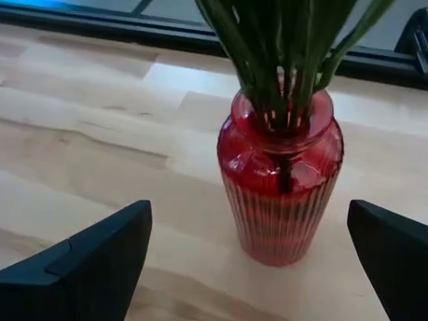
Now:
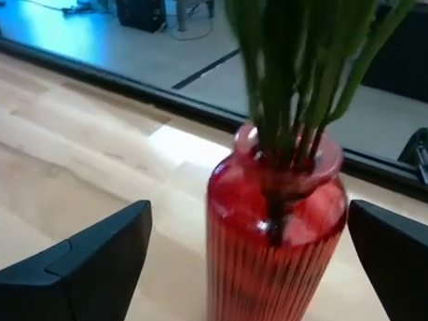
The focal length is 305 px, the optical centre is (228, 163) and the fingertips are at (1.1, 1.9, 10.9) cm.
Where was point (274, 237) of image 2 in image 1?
[283, 187]
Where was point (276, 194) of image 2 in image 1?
[278, 155]
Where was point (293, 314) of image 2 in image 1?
[309, 230]
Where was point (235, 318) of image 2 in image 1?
[263, 240]
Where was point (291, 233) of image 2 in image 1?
[298, 182]
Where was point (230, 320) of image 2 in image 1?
[259, 241]
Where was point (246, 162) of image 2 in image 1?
[246, 133]
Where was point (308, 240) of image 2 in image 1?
[312, 184]
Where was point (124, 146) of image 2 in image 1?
[122, 95]
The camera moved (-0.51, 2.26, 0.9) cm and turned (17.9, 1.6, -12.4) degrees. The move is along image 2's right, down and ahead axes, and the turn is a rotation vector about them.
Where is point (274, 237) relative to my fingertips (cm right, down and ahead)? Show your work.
In image 1: (283, 187)
Lens distortion: small
With the camera's turn undone = (283, 187) rotated by (-17.9, -1.6, 12.4) degrees = (261, 299)
Shift in y = 299 − 237 = 62 px
Pixels from centre = 299 − 163 = 136 px
Depth = (focal length × move down − pixels from centre × move ahead) ÷ shift = (305 × 2.26 − 136 × 0.9) ÷ 62 = (689.3 − 122.4) ÷ 62 = 566.9 ÷ 62 = 9.1 cm
Right of the camera = (x − centre x) × depth ÷ focal length = (274 − 228) × 9.1 ÷ 305 = 1.4 cm
Down from the camera = (y − centre y) × depth ÷ focal length = (237 − 163) × 9.1 ÷ 305 = 2.2 cm
Offset = (right, down, depth) − fingertips = (1.4, 2.2, 9.1) − (1.1, 1.9, 10.9) = (0.3, 0.3, -1.8) cm
Would the fingertips close on that exact spot? yes
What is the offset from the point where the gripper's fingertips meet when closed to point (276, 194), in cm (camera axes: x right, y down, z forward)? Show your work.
In image 1: (278, 155)
Lens distortion: small
With the camera's turn undone = (278, 155) rotated by (-17.9, -1.6, 12.4) degrees = (261, 263)
Shift in y = 263 − 194 = 69 px
Pixels from centre = 263 − 163 = 100 px
Depth = (focal length × move down − pixels from centre × move ahead) ÷ shift = (305 × 2.26 − 100 × 0.9) ÷ 69 = (689.3 − 90) ÷ 69 = 599.3 ÷ 69 = 8.7 cm
Right of the camera = (x − centre x) × depth ÷ focal length = (276 − 228) × 8.7 ÷ 305 = 1.4 cm
Down from the camera = (y − centre y) × depth ÷ focal length = (194 − 163) × 8.7 ÷ 305 = 0.9 cm
Offset = (right, down, depth) − fingertips = (1.4, 0.9, 8.7) − (1.1, 1.9, 10.9) = (0.3, -1.0, -2.2) cm
Would the fingertips close on that exact spot? maybe
